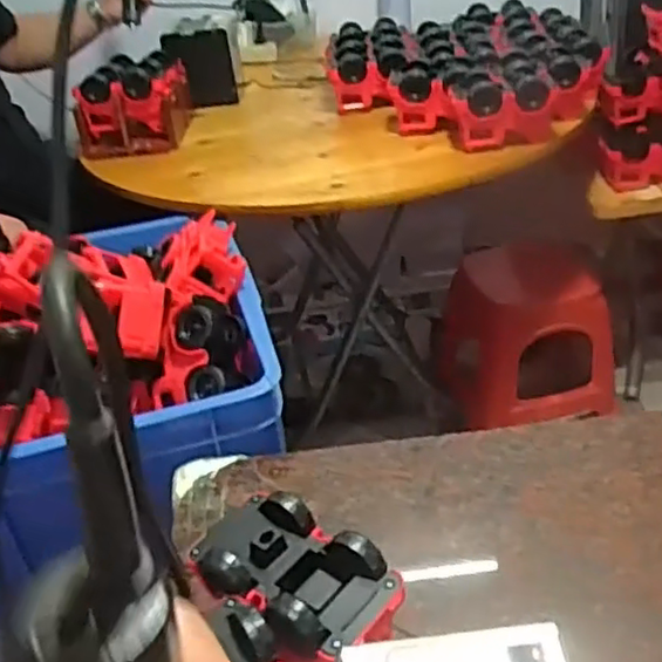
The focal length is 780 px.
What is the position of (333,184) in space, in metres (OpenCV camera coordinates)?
(0.004, -0.221, 1.181)

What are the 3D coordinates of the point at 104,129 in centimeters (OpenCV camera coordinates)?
(-39.2, -35.0, 137.1)

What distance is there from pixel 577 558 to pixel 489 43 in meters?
0.98

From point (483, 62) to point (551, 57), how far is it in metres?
0.11

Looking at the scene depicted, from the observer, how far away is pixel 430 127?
129.1 centimetres

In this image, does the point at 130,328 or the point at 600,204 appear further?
the point at 600,204

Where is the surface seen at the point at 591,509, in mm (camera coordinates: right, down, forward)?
(230, 157, 688)

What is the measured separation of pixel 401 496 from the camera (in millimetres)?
736

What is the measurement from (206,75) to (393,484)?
1020 mm

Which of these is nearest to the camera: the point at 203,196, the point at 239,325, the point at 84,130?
the point at 239,325

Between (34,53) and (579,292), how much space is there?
1.26 meters

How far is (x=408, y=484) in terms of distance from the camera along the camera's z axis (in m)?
0.74

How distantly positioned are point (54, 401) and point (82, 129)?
26.82 inches

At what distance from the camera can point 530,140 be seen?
1.22 metres

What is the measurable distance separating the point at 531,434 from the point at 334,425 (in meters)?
1.22

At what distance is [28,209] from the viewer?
4.994 feet

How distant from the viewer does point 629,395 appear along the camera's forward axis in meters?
1.90

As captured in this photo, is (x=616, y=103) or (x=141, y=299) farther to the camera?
(x=616, y=103)

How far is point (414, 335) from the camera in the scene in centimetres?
207.0

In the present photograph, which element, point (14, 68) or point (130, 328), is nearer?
point (130, 328)

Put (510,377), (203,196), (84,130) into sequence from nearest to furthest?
1. (203,196)
2. (84,130)
3. (510,377)

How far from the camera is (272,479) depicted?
78.1cm

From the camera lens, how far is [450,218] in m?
2.34
